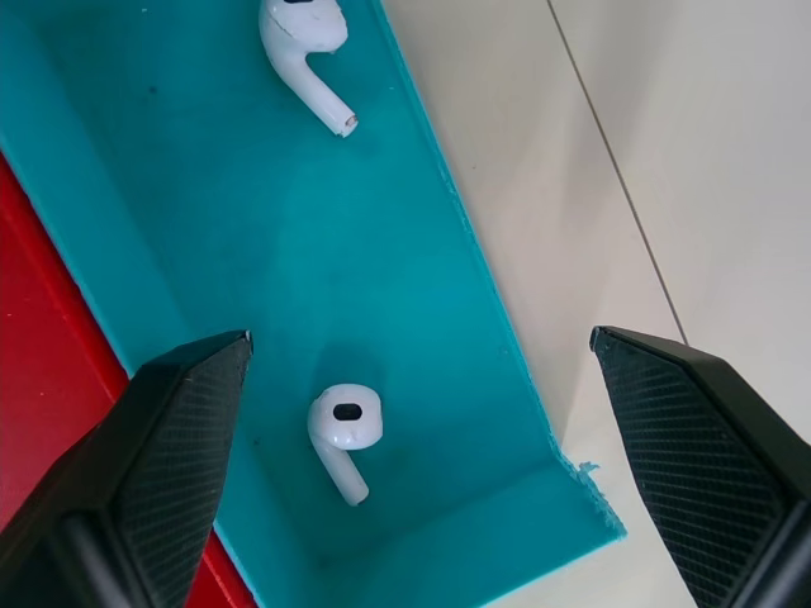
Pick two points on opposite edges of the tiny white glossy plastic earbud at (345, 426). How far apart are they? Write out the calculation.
Real size ≈ 4.5 cm
Endpoints: (345, 384), (345, 499)
Size in the image = 499 − 384 = 115 px
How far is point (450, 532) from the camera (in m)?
0.198
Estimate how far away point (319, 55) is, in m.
0.168
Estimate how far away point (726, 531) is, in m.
0.064
